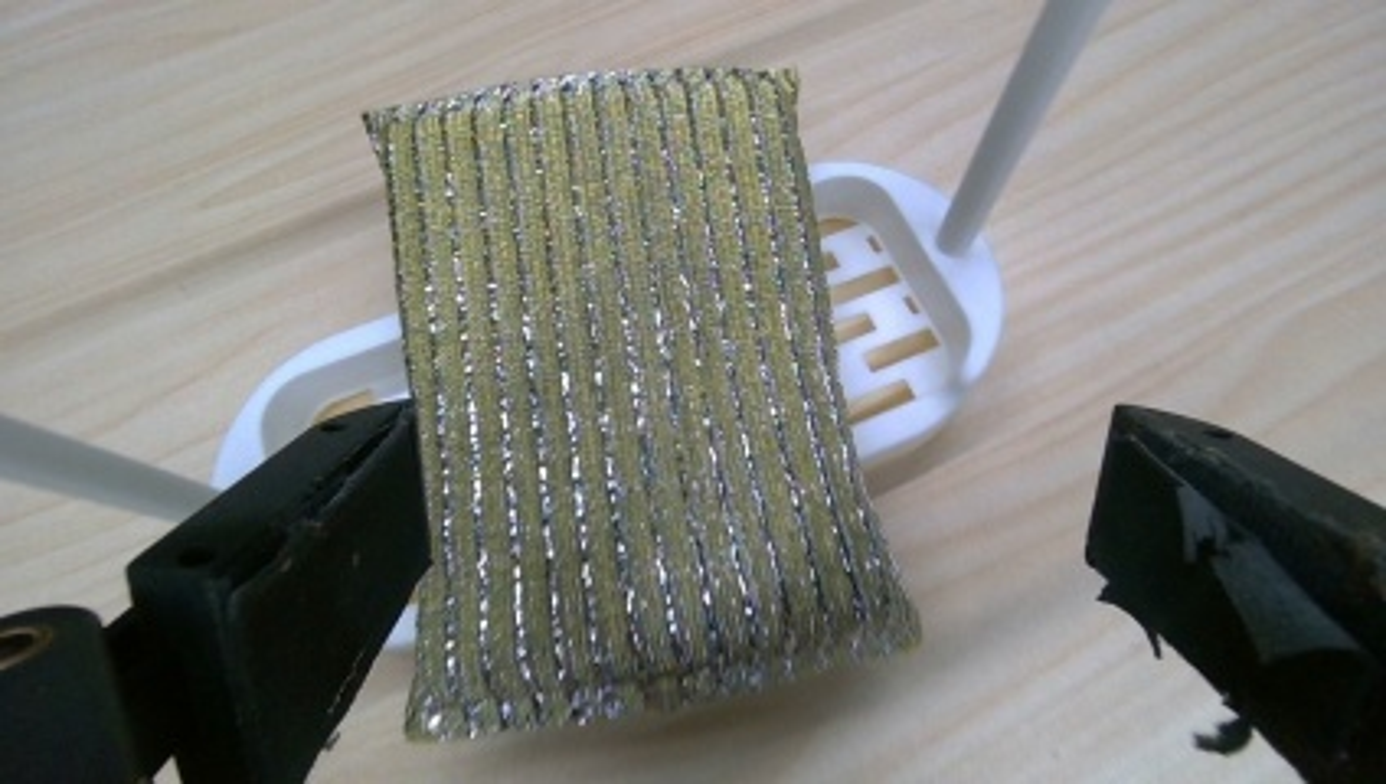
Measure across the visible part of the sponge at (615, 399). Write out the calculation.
True size ~ 12.2 cm
Edges: (562, 75), (667, 707)
Apparent size = sqrt((667 - 562)**2 + (707 - 75)**2) = 641 px
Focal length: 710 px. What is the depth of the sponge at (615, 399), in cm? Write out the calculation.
Distance from the camera = focal length * true size / apparent size = 710 * 12.2 / 641 = 13.5 cm
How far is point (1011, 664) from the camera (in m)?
0.147
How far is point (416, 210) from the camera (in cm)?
13.8
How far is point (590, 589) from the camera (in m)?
0.119
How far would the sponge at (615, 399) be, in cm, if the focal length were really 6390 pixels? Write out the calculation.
Distance from the camera = focal length * true size / apparent size = 6390 * 12.2 / 641 = 121.6 cm
